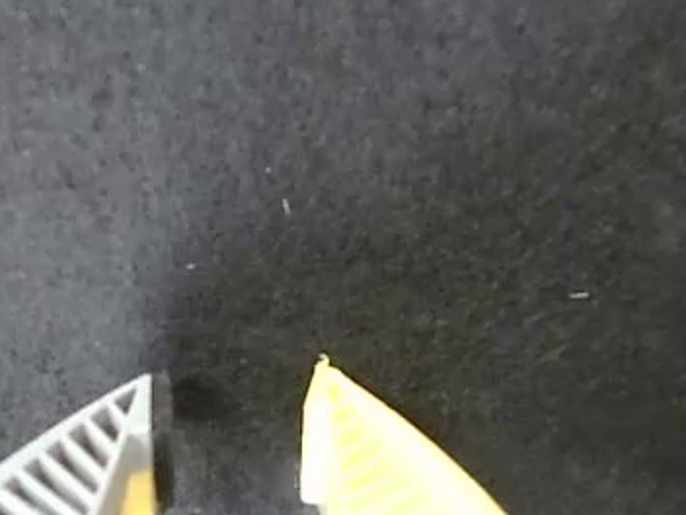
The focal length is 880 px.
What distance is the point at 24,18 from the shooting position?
0.11 metres

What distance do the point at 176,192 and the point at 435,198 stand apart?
0.109ft

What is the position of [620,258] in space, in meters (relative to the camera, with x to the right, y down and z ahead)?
(0.034, 0.000, 0.118)

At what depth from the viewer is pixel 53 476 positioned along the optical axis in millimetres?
95

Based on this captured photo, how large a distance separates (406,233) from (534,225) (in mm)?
16

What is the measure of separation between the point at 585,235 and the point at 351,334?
3.2cm

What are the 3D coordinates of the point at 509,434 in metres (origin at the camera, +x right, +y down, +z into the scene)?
(0.022, 0.024, 0.124)

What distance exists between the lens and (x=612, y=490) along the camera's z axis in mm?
126

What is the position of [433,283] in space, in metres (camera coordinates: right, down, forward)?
(0.012, 0.003, 0.118)

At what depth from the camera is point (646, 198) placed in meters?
0.12

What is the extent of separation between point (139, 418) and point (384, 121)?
0.156 feet

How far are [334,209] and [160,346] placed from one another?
3.0 cm

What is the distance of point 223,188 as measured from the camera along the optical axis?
115mm

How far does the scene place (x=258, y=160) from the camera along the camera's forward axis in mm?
114

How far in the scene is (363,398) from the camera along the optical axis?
0.11 metres

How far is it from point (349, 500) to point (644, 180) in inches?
2.10

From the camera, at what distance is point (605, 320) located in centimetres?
12.0

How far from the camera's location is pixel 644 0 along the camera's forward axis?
0.362ft
